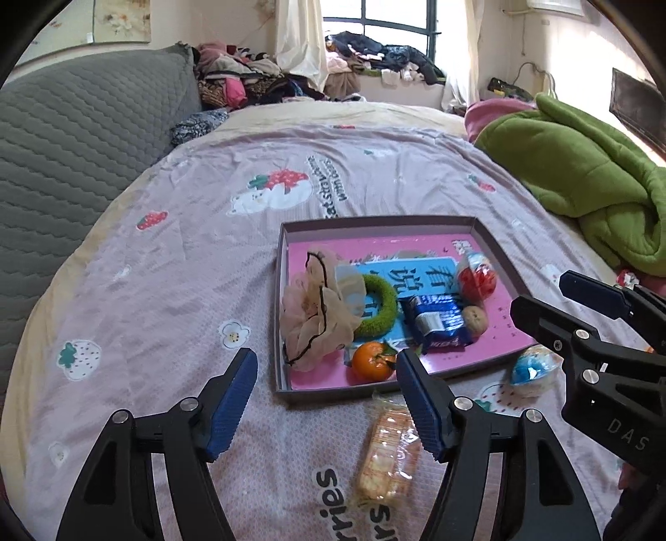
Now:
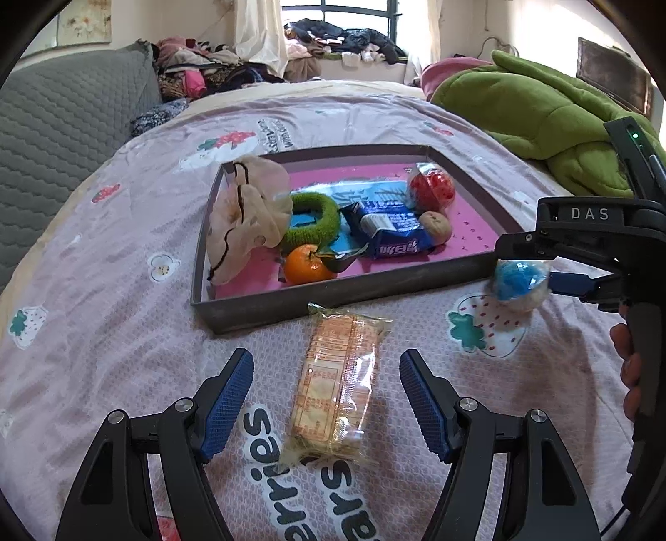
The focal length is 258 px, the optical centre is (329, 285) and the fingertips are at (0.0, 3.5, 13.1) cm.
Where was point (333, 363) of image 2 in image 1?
[392, 447]
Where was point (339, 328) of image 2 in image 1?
[397, 420]
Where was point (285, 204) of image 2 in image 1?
[359, 308]
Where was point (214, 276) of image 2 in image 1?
[294, 365]
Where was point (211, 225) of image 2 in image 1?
[284, 306]
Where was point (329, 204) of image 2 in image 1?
[389, 293]
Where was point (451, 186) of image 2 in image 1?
[493, 282]
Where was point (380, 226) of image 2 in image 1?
[432, 326]
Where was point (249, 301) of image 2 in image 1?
[325, 391]
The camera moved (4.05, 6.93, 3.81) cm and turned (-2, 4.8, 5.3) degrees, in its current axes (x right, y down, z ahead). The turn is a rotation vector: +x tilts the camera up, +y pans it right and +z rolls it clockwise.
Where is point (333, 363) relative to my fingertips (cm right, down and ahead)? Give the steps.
Match in image 1: (392, 447)
Lens distortion: too large to triangulate
Depth by eye ≈ 12.9 cm
Right of the camera = (x - centre x) * depth / focal length = (333 - 329) * 12.9 / 258 = 0.2 cm
Down from the camera = (y - centre y) * depth / focal length = (363 - 285) * 12.9 / 258 = 3.9 cm
Offset = (right, down, depth) - fingertips = (0.2, 3.9, 12.9) - (0.0, 3.5, 13.1) = (0.2, 0.4, -0.2) cm
Between the fingers? yes
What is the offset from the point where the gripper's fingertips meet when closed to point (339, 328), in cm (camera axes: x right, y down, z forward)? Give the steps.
Match in image 1: (397, 420)
Lens distortion: too large to triangulate
Depth by eye ≈ 14.3 cm
Right of the camera = (x - centre x) * depth / focal length = (339 - 329) * 14.3 / 258 = 0.6 cm
Down from the camera = (y - centre y) * depth / focal length = (328 - 285) * 14.3 / 258 = 2.4 cm
Offset = (right, down, depth) - fingertips = (0.6, 2.4, 14.3) - (0.0, 3.5, 13.1) = (0.6, -1.1, 1.2) cm
Between the fingers? maybe
